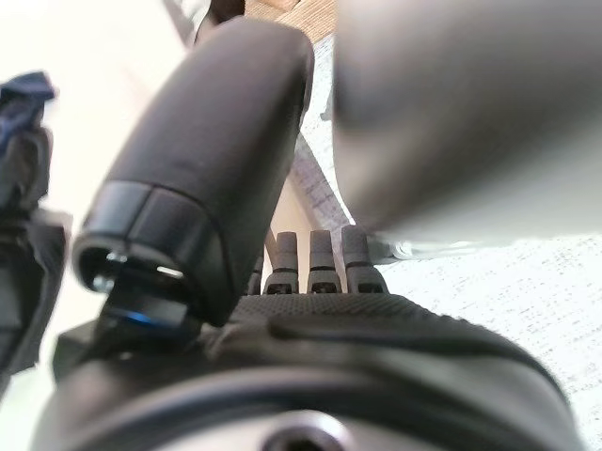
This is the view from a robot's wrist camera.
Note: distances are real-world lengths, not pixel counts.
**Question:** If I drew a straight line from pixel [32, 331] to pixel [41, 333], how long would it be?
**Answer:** 0.9 cm

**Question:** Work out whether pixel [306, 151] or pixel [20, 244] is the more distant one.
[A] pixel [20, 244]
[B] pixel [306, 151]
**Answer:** [B]

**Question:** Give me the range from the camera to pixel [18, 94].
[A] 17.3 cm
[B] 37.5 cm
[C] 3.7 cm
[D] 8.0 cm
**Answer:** [B]

